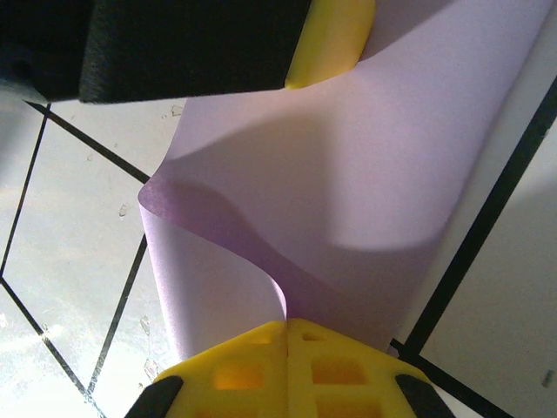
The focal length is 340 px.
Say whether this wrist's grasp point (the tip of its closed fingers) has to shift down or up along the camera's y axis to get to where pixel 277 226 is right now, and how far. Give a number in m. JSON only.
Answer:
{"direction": "up", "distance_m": 0.030}

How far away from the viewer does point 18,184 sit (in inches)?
7.52

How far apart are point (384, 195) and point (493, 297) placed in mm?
34

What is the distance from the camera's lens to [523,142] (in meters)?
0.07

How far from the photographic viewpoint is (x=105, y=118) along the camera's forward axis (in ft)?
0.50

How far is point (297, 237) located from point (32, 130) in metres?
0.17

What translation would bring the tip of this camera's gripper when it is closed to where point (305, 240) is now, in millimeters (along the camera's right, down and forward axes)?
(6, -26, 6)

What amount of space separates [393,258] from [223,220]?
0.06 metres

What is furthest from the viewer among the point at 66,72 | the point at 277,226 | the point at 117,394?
the point at 117,394

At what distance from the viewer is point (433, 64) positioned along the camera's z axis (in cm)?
8.5

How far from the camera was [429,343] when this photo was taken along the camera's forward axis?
83mm

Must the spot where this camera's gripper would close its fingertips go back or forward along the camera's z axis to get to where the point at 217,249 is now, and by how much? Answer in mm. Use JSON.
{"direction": "forward", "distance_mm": 20}

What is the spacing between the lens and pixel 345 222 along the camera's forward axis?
0.09 metres

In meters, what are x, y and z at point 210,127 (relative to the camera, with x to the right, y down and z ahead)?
(-0.024, -0.029, 0.119)

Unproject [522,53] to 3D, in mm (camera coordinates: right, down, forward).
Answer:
(55, -36, 76)

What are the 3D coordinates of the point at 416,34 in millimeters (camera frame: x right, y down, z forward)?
(36, -46, 88)

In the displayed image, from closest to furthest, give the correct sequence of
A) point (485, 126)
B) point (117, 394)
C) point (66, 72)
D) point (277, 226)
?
point (66, 72)
point (485, 126)
point (277, 226)
point (117, 394)

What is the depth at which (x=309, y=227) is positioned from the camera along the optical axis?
99 mm

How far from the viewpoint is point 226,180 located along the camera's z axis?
0.374ft

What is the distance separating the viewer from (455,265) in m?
0.08

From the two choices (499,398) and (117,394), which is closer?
(499,398)

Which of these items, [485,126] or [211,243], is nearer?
[485,126]

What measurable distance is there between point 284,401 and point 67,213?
0.15 metres

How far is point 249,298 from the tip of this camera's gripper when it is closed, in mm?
18

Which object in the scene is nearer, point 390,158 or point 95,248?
point 390,158

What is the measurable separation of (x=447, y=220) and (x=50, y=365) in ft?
0.62

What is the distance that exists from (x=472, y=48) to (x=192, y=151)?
0.09m
